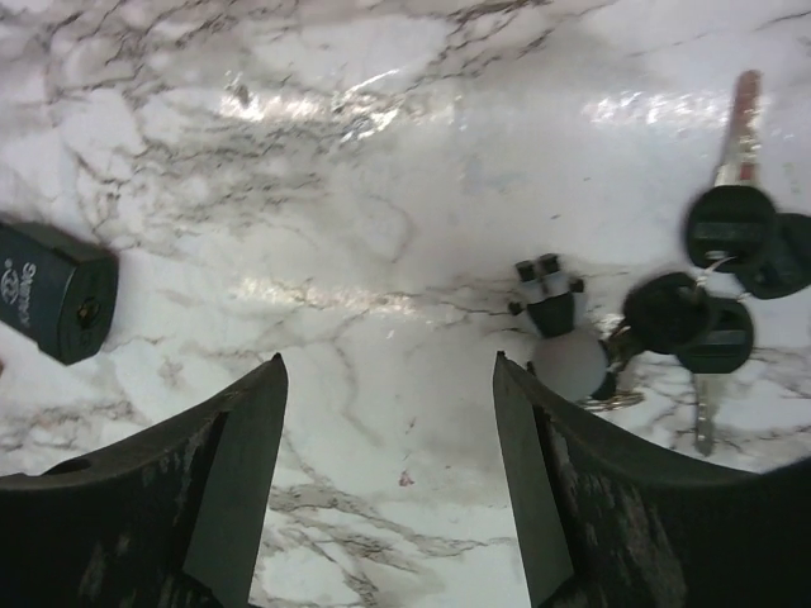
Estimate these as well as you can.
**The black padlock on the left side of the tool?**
Yes.

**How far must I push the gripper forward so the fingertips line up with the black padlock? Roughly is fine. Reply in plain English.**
Along the gripper's pointing direction, the black padlock lies ahead of the fingertips by 70 millimeters.

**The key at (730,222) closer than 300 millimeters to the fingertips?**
Yes.

